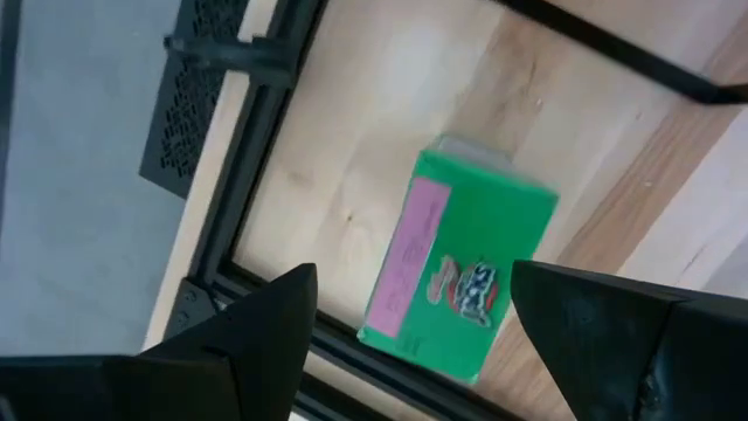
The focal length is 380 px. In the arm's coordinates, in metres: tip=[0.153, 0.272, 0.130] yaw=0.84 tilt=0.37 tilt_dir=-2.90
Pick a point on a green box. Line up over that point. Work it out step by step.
Green box: pixel (461, 260)
Going straight down, the gripper lands at: (431, 253)
Offset right in the picture ≈ 0.011 m
Offset up in the picture ≈ -0.002 m
Picture right, in the arm's axes = (cos(yaw), sin(yaw)) = (cos(0.84), sin(0.84)) = (0.667, 0.745)
Picture up, in the arm's axes = (-sin(yaw), cos(yaw)) = (-0.745, 0.667)
Move = offset right · picture right + offset up · picture up = 0.011 · (0.667, 0.745) + (-0.002) · (-0.745, 0.667) = (0.009, 0.007) m
New position = tip + move = (0.153, 0.272) + (0.009, 0.007) = (0.162, 0.279) m
Length of the move = √(0.009² + 0.007²) = 0.011 m
Lined up before the move (within 0.02 m)? 0.011 < 0.02, so yes
